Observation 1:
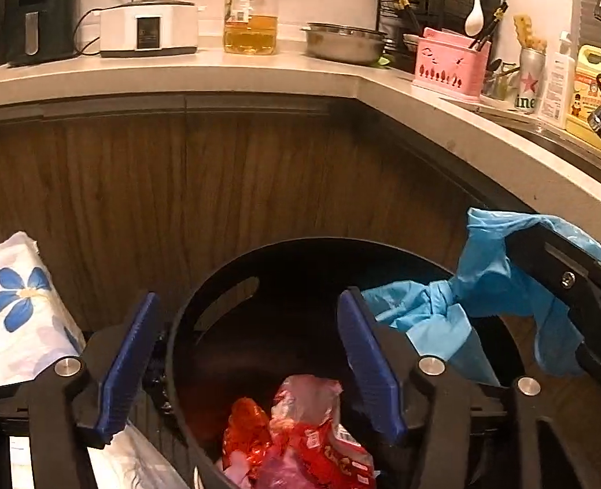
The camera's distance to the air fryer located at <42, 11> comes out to 59.6 centimeters.
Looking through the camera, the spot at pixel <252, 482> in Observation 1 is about 30.0 centimeters away.
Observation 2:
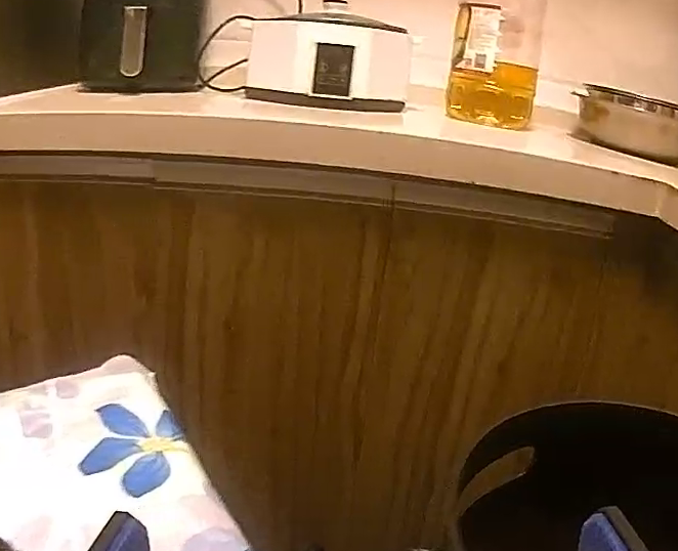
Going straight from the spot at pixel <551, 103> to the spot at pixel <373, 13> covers 40.9 centimeters.
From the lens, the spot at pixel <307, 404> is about 85.8 centimeters away.
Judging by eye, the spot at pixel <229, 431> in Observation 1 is 34.7 centimeters from the camera.
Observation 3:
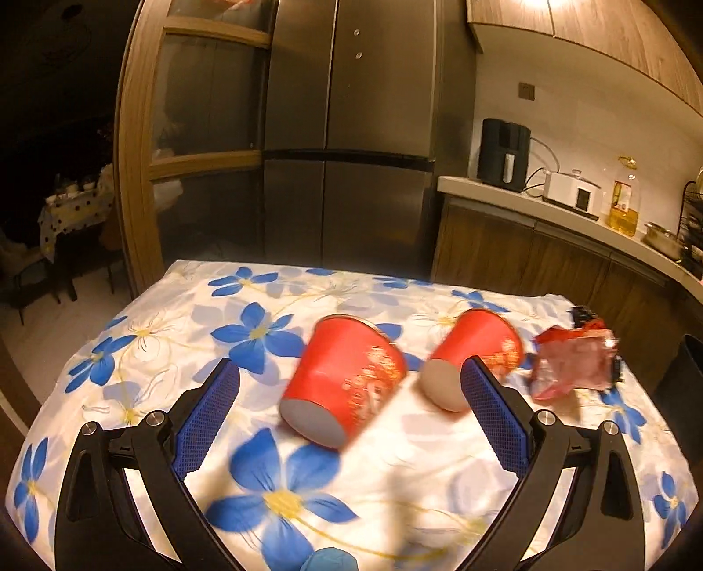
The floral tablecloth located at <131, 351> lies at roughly 20.4 centimeters from the camera.
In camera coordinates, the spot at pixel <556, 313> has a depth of 38.6 centimeters.
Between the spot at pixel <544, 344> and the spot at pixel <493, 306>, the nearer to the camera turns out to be the spot at pixel <544, 344>.
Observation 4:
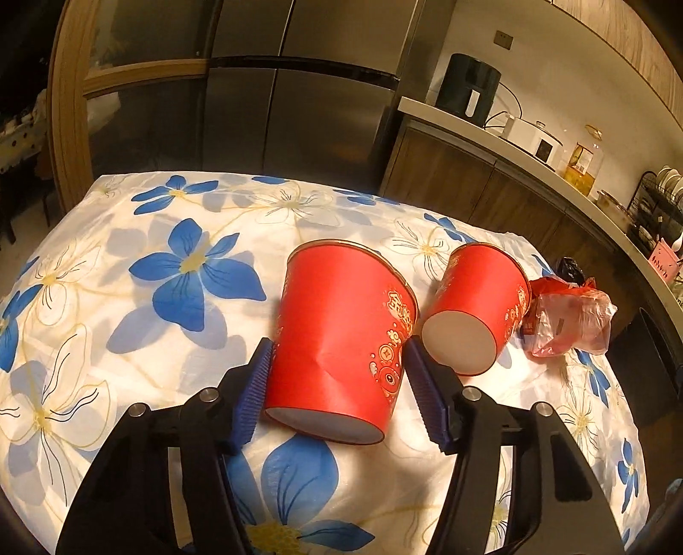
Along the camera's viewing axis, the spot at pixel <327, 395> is 8.5 centimeters out.
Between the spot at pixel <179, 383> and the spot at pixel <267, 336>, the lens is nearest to the spot at pixel <179, 383>.
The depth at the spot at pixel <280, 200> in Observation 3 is 103.9 centimeters.
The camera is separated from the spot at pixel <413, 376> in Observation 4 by 10.2 centimeters.
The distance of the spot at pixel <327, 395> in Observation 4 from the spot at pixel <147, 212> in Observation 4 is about 23.6 centimeters.
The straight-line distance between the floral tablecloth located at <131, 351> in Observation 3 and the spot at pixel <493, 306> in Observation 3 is 47.6 centimeters.
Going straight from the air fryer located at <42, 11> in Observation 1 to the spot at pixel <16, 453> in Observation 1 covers 99.1 centimeters.
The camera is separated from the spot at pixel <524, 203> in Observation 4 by 66.0 centimeters.
